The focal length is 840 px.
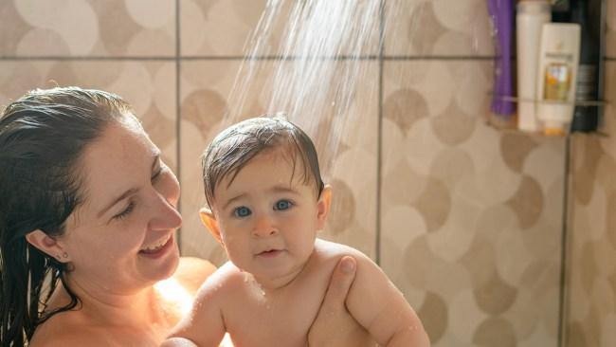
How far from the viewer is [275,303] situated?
3.66 feet

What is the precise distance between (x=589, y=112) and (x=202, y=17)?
0.78 metres

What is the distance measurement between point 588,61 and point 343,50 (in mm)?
475

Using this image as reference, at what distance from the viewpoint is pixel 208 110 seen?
1700 mm

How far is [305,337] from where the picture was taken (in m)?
1.12

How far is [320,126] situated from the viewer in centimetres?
171

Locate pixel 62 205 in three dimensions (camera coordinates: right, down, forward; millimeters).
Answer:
(-321, 41, 1095)

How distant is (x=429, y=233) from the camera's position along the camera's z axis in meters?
1.79

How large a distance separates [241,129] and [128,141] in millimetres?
175

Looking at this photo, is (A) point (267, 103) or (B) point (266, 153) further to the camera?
(A) point (267, 103)

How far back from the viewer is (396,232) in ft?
5.82

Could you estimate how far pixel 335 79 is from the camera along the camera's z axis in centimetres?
172

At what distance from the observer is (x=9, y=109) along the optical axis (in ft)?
3.64

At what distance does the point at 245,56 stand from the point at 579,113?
26.2 inches

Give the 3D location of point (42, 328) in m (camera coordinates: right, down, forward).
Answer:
(-0.36, 0.21, 1.13)

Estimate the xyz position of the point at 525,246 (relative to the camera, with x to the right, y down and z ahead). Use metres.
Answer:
(0.47, 0.16, 1.82)

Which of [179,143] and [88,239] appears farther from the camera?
[179,143]

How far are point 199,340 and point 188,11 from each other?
772 mm

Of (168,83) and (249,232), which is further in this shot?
(168,83)

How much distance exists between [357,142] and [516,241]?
0.42 m

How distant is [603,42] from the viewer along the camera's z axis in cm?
161
